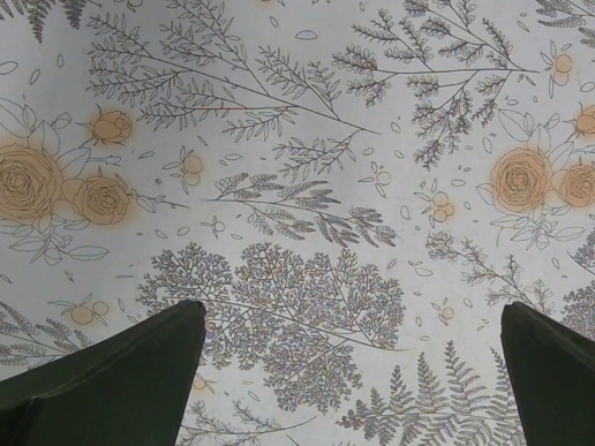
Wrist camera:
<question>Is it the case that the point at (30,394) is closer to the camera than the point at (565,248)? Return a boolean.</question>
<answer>True</answer>
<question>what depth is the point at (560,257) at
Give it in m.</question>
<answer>0.296 m.</answer>
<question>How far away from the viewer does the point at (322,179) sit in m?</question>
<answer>0.284 m.</answer>
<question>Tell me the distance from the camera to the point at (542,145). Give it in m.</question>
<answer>0.284 m.</answer>
